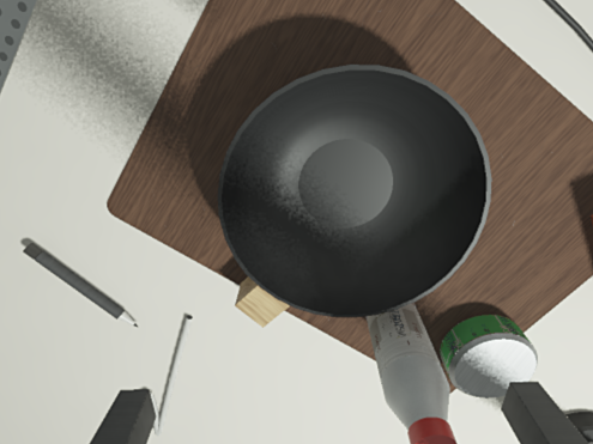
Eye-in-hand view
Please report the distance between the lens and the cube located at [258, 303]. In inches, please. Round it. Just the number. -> 13
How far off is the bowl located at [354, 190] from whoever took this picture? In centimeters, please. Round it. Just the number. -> 32
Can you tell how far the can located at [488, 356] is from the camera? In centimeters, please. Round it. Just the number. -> 36
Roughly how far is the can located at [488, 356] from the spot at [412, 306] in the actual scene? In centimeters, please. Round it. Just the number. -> 9
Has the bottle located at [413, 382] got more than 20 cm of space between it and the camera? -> yes
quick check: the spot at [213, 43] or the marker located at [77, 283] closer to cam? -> spot at [213, 43]
